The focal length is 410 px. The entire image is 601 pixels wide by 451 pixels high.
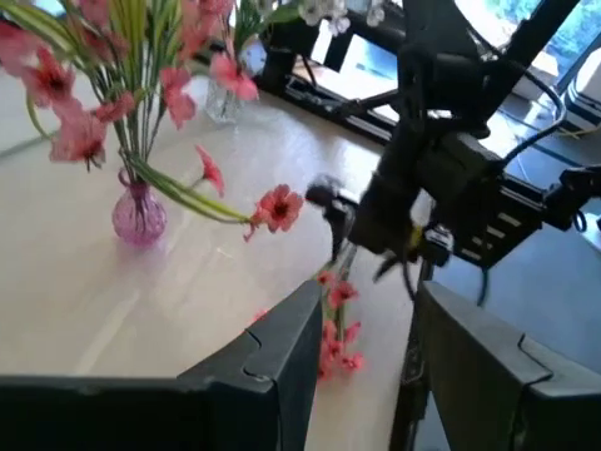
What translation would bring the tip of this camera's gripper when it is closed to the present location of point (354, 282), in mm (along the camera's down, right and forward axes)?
(56, 58, 431)

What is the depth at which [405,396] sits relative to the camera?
0.454 m

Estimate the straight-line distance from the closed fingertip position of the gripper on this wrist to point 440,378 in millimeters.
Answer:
30

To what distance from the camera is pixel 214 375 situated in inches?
2.33

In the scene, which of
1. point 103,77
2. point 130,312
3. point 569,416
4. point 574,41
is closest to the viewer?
point 569,416

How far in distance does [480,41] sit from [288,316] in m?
0.375

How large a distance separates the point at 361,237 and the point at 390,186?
0.059 meters

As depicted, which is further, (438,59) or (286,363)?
(438,59)

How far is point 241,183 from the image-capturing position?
0.610 meters

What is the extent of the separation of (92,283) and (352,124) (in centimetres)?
52.2

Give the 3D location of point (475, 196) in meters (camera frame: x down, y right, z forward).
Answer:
(-0.026, 0.154, 0.349)

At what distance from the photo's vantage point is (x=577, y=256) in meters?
2.135

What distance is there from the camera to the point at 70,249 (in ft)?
1.537

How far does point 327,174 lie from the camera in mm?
676

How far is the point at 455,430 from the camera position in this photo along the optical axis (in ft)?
0.253

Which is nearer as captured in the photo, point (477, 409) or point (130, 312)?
point (477, 409)

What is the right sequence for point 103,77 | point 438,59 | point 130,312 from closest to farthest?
1. point 103,77
2. point 438,59
3. point 130,312

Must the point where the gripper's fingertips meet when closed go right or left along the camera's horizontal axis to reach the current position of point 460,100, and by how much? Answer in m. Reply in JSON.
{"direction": "right", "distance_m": 0.131}

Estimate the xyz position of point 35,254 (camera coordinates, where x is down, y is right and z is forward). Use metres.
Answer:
(0.032, -0.289, 0.454)

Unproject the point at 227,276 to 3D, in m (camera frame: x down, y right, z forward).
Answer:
(0.062, -0.088, 0.498)

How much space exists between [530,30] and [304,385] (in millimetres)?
641

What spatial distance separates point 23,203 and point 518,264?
6.745 feet

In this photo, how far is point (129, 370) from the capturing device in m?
0.404

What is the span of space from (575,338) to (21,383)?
86.22 inches

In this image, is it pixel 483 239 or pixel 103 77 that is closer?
pixel 103 77

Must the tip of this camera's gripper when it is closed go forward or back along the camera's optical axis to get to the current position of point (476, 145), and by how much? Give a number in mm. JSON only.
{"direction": "forward", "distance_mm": 241}

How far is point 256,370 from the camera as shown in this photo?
6.1 cm
